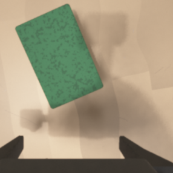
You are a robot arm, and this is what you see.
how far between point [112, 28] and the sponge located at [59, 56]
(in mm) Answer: 81 millimeters.
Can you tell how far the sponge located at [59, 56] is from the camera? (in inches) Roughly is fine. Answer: 6 inches.
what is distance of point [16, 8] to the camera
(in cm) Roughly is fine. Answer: 17 centimeters.
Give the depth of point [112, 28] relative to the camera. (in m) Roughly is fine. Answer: 0.19 meters.
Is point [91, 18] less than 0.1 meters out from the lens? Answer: No.
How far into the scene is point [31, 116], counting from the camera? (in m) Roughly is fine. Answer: 0.19 meters.
